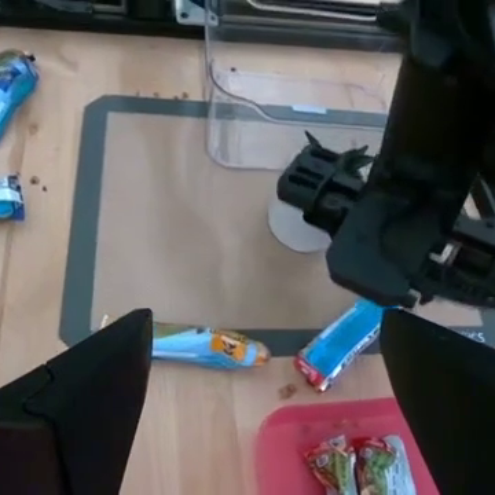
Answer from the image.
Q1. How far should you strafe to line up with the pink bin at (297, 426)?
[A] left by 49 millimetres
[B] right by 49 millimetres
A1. B

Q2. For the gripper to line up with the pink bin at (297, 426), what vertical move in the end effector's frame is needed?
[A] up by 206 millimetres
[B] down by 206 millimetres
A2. B

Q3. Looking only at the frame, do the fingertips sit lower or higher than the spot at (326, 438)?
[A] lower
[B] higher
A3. B

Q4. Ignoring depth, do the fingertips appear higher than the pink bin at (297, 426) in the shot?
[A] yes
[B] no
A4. A

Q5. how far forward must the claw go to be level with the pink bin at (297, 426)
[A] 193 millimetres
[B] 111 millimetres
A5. A

